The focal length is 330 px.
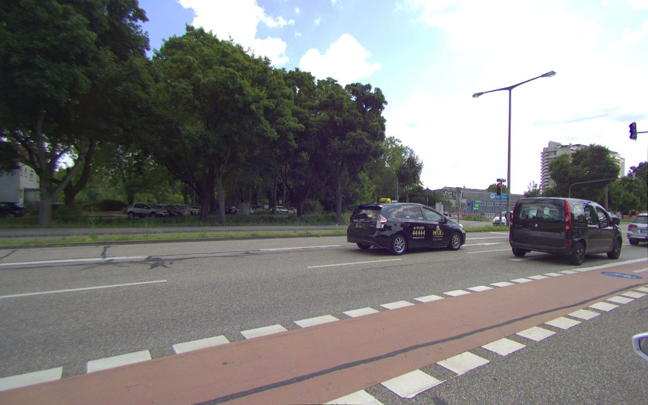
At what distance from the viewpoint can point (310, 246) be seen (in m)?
10.9

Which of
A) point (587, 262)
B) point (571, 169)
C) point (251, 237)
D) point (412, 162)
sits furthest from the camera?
point (571, 169)

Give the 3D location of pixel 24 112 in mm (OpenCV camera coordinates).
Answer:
(-14723, -4309, 16209)

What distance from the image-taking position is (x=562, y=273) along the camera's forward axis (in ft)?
23.9

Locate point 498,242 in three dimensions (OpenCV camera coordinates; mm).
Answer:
(7017, 1467, 13538)

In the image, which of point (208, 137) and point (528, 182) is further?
point (528, 182)

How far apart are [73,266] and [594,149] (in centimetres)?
6518

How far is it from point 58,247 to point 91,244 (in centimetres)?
81

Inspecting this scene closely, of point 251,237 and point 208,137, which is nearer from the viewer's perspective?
point 251,237

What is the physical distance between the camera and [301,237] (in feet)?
44.9

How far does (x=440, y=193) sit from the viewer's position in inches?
2944

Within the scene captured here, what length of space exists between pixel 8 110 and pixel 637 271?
2508 cm

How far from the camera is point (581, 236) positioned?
9.34m

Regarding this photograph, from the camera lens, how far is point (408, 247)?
11.2 meters

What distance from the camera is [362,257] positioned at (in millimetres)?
9121

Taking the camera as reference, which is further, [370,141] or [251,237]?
[370,141]

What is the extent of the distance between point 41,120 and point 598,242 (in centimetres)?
2613

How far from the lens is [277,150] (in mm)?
41065

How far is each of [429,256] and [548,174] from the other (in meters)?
56.6

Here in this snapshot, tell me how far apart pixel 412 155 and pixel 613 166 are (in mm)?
36825

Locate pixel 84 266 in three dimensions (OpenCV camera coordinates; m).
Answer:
(-5.09, 1.24, 6.97)

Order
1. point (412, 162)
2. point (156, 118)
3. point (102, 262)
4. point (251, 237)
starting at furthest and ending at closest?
point (412, 162)
point (156, 118)
point (251, 237)
point (102, 262)

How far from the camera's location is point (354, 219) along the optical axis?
10.3m
